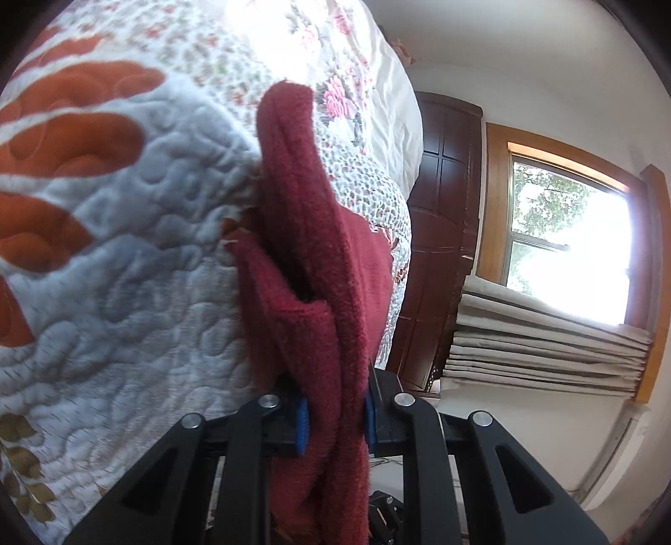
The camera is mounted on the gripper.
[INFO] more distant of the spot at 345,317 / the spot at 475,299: spot at 475,299
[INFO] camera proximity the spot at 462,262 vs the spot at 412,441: spot at 412,441
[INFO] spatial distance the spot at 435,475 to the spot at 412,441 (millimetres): 15
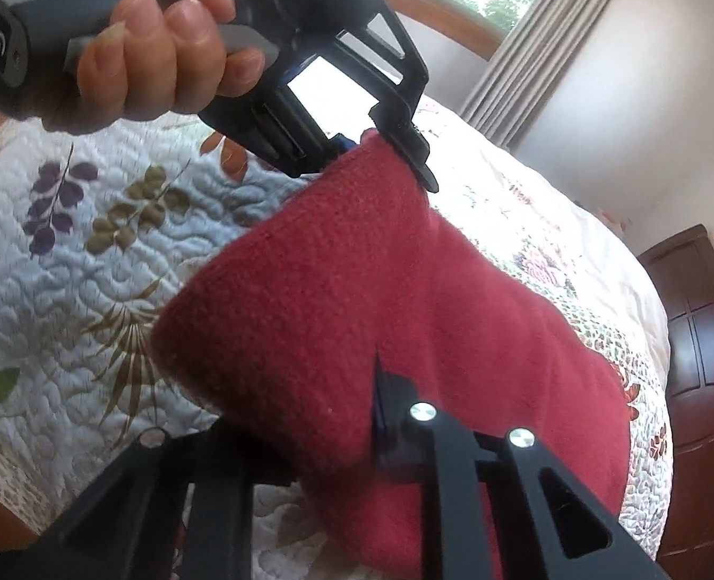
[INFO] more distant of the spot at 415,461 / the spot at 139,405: spot at 139,405
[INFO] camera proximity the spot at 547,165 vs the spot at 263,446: spot at 263,446
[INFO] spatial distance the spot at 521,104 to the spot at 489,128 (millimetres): 232
